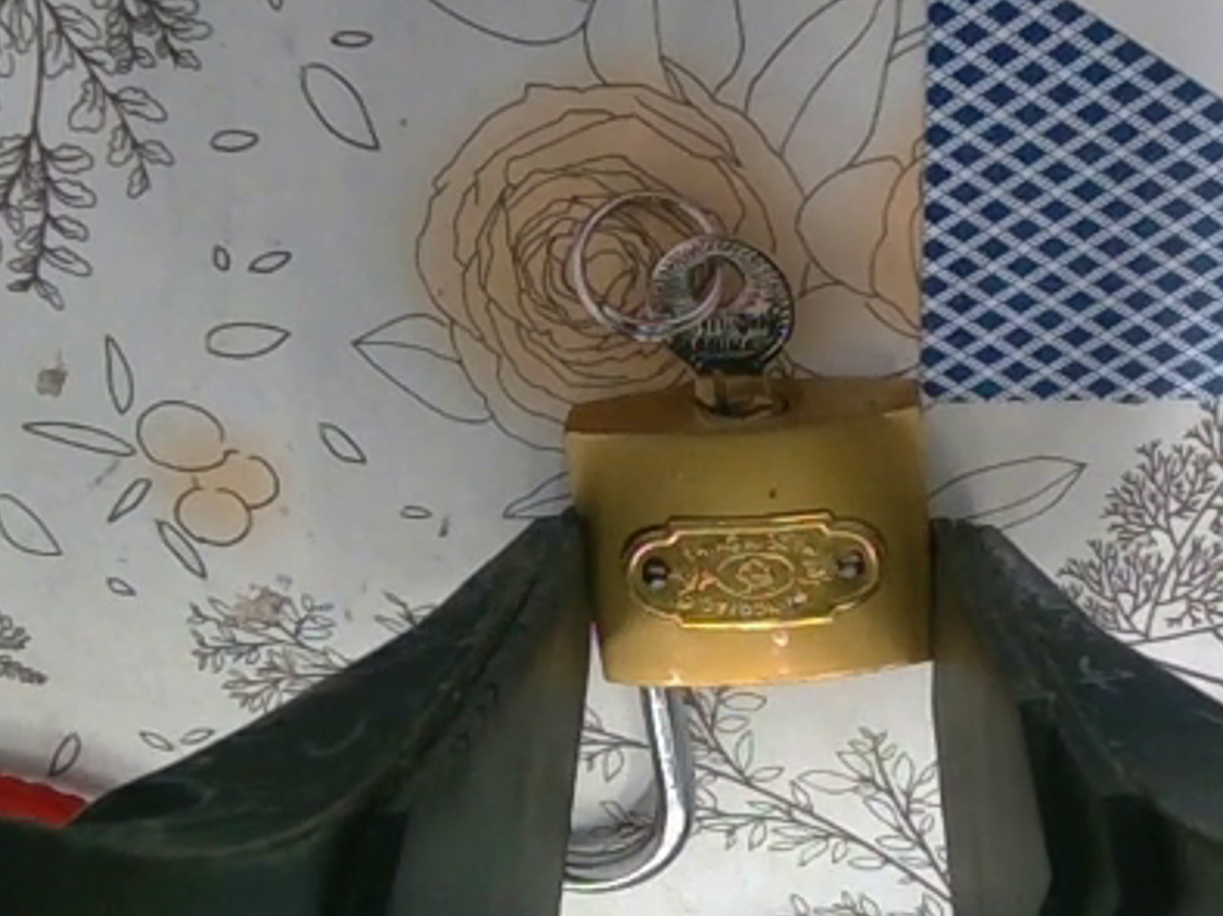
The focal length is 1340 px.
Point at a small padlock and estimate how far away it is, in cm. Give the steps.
Position in the image: (749, 476)
Endpoints: (732, 241), (760, 681)
Size in pixels = √((760 − 732)² + (681 − 241)²) = 441 px
Actual size ≈ 4.6 cm
Distance = focal length × actual size ÷ size in pixels = 1340 × 4.6 ÷ 441 = 14.0 cm
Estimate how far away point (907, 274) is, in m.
0.139
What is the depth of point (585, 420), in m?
0.140
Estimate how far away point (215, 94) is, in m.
0.130
